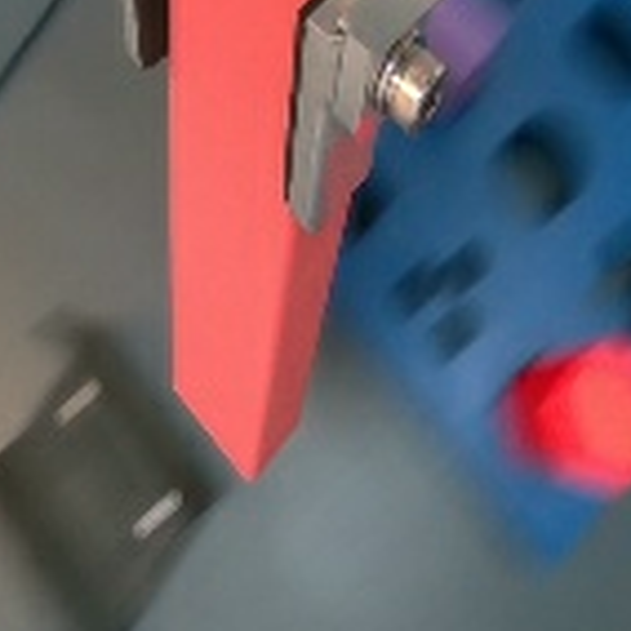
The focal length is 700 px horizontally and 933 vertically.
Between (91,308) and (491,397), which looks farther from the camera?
(91,308)

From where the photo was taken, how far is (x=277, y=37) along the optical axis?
0.407ft

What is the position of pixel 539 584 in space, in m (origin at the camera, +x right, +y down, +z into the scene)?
(0.126, 0.114, 0.429)

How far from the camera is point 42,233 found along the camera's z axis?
46.2cm

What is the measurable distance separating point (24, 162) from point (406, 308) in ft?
0.91

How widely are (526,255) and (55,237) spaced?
0.30 metres

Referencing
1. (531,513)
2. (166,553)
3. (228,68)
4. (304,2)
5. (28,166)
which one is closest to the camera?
(304,2)

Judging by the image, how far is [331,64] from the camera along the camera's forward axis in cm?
11.1

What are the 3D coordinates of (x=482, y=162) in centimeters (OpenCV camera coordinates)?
(9.1, -6.5, 39.8)

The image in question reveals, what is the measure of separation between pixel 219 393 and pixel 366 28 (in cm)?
13.8

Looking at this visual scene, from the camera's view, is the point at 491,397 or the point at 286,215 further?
the point at 491,397

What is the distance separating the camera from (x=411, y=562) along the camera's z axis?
1.424ft

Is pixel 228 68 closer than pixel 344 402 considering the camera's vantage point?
Yes

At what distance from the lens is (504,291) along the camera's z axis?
0.39 metres

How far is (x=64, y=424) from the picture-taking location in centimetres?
44.5

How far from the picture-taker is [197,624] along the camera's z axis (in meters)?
0.44

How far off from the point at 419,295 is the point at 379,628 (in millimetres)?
151

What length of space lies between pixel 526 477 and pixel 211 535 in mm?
187

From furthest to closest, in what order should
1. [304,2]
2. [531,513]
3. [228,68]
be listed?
[531,513], [228,68], [304,2]

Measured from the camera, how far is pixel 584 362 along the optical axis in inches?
11.33

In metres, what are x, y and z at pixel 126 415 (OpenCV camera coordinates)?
(-0.110, 0.044, 0.398)

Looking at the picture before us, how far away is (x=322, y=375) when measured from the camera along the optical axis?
0.45 m

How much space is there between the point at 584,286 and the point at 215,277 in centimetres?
26.3
